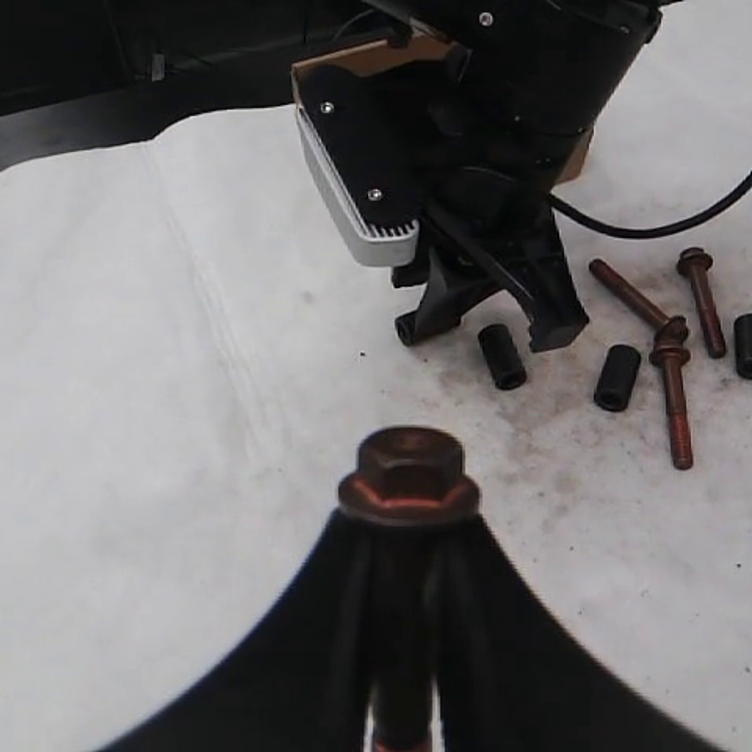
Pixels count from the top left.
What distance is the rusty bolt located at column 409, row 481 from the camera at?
4 inches
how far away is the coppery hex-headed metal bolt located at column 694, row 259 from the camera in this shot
18 inches
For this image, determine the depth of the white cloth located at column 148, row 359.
17 inches
